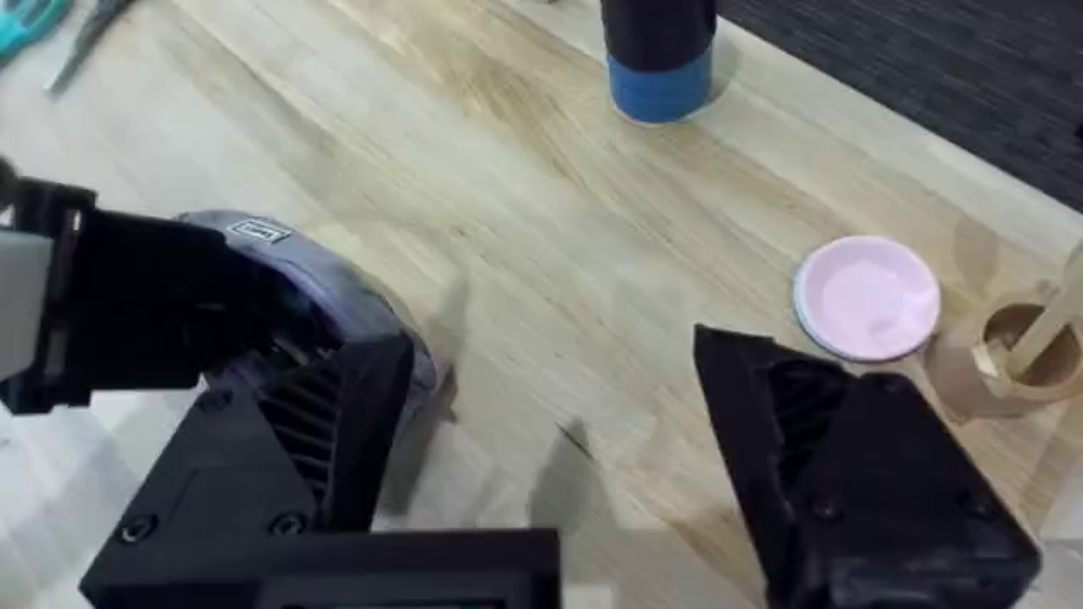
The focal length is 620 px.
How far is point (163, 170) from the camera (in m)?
0.53
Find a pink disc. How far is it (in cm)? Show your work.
Location: (867, 288)
Opposite edges: (867, 237), (867, 361)
Size in the image = 361 − 237 = 124 px
Physical size ≈ 7.9 cm
Distance = focal length × physical size ÷ size in the image = 620 × 7.9 ÷ 124 = 39.5 cm
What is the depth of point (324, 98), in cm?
52.3
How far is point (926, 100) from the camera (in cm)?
137.2
